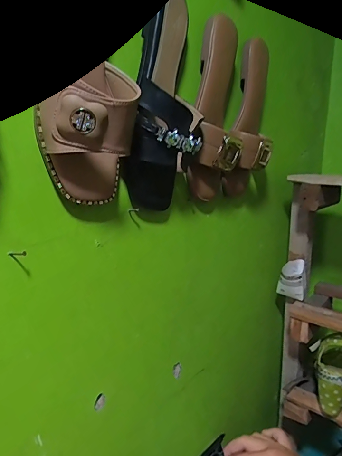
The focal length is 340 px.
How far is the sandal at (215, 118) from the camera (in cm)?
47.1
